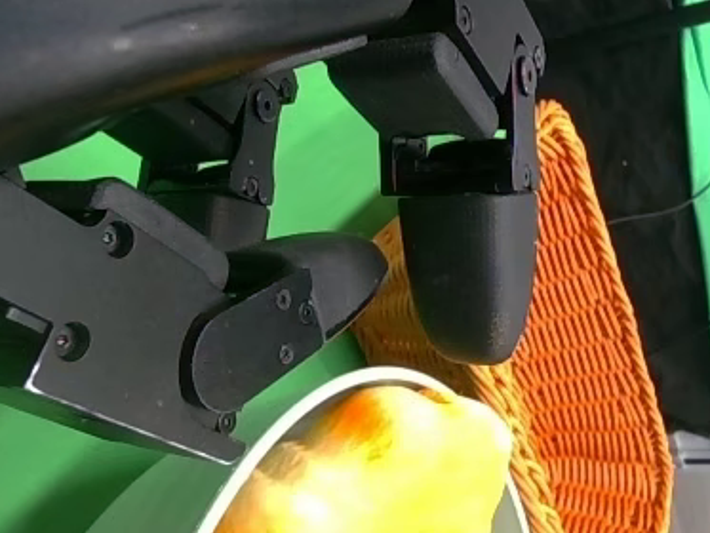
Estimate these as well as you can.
Could you estimate how far point <535, 501> is from the camera? In cm, please.
Its depth is about 32.5 cm.

How far is it from point <655, 322> over to point <334, 204>? In cm, please.
Around 75.4 cm, point to point.

how far away is point <703, 59> from the camera in this shot
In cm, please.
85.6 cm from the camera.

What depth would a depth sensor at the camera report for point <655, 322>? In cm, please.
98.3 cm, roughly.

From this vantage point, how far off is point <657, 18>? In cm, please.
I'd estimate 76.9 cm.

What's the camera's distance to point <547, 216>? In cm, please.
That's 45.2 cm.

How far away does point <334, 204> sit from the point where this was shot? In cm, please.
About 36.4 cm.

the camera and point <594, 516> less than 29 cm apart?
No.

